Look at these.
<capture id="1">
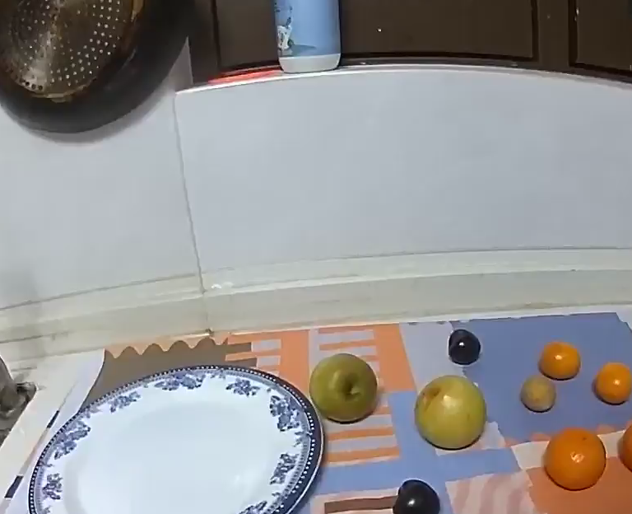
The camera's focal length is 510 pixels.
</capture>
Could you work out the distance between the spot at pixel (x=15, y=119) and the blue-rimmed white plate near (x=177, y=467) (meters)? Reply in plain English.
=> About 0.385m, straight-line.
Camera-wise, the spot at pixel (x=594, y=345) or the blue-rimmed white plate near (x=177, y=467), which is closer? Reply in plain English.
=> Looks like the blue-rimmed white plate near (x=177, y=467).
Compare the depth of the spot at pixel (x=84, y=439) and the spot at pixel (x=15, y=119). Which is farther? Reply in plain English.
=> The spot at pixel (x=15, y=119) lies farther out.
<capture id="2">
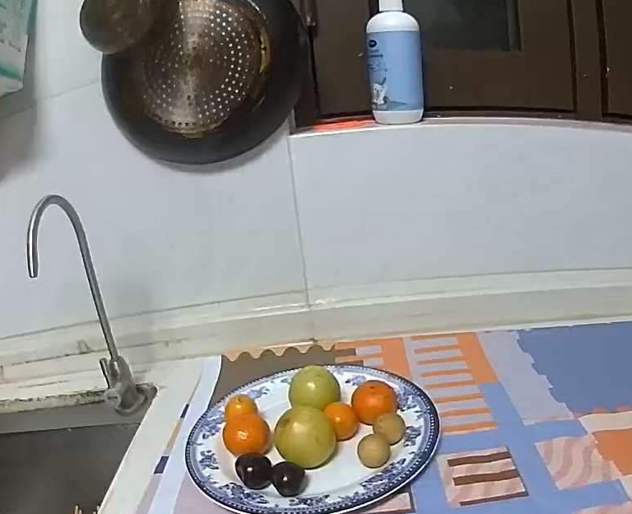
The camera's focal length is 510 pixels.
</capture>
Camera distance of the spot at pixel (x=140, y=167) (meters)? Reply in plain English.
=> 0.566m or so.
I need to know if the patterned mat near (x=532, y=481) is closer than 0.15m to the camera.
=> Nope.
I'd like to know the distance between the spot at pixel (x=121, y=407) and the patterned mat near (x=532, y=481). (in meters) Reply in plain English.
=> Just about 0.442m.
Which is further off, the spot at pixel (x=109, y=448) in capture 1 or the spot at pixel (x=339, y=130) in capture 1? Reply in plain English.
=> The farther one is the spot at pixel (x=339, y=130) in capture 1.
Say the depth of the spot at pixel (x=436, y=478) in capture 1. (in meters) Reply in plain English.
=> Looks like 0.291m.
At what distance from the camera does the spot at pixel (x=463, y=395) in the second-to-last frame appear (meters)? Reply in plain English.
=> About 0.305m from the camera.
